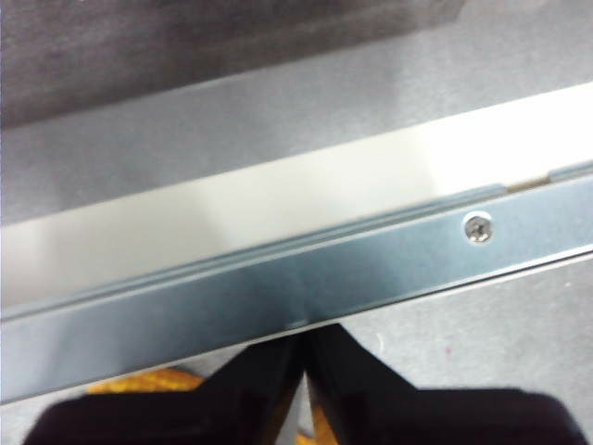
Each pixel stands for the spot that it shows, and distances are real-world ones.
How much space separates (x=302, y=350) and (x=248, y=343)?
0.02 metres

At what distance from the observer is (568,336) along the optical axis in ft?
0.72

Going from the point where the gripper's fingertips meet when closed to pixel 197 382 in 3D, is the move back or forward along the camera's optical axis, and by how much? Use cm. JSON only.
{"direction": "forward", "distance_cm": 6.4}

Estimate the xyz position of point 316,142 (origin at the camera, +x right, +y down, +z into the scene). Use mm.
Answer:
(5, -34, 177)

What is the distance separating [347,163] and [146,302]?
0.08 m

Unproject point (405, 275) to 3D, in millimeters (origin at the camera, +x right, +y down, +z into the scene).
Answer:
(25, 13, 105)

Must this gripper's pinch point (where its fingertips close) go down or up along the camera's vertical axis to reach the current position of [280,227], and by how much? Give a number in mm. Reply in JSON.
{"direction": "up", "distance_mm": 28}

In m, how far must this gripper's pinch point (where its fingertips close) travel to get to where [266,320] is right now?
0.02

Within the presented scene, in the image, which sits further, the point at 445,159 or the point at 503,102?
the point at 503,102

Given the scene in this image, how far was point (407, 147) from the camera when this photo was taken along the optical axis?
141 mm

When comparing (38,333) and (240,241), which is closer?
(38,333)

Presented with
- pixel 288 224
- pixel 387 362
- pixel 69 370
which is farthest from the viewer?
pixel 387 362

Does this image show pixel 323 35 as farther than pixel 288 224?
Yes

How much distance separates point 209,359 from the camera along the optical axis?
0.636ft

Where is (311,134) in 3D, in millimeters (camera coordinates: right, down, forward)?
(3, -37, 176)

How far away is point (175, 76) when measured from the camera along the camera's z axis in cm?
16.9

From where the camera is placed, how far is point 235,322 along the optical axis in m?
0.10

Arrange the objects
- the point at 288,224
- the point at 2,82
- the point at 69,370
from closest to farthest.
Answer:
the point at 69,370 < the point at 288,224 < the point at 2,82

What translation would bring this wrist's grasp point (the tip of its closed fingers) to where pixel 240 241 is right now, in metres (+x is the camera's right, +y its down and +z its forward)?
(-0.021, -0.024, 0.007)

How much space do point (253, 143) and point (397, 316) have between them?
0.359 ft

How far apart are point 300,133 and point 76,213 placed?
92 mm

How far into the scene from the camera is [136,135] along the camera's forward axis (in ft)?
0.57

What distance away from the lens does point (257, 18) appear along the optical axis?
165mm

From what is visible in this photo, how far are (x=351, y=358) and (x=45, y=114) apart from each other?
0.16 m

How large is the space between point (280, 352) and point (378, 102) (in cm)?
12.0

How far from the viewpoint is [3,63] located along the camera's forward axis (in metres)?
0.16

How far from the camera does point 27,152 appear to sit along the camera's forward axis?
0.17 metres
